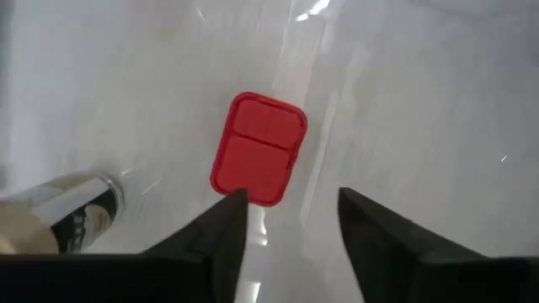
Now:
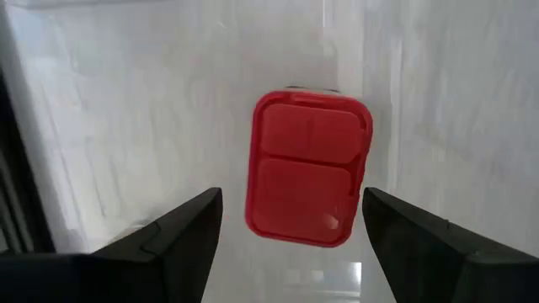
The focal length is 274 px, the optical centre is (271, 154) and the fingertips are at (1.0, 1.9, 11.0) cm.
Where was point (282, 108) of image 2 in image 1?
[252, 104]
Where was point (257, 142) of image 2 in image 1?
[231, 124]
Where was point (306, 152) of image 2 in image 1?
[263, 136]
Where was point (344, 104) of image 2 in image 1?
[291, 109]
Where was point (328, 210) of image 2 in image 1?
[271, 179]
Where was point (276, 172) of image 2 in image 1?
[241, 146]
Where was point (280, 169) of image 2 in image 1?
[243, 145]
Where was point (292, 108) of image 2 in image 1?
[259, 104]
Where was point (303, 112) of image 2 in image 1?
[265, 108]
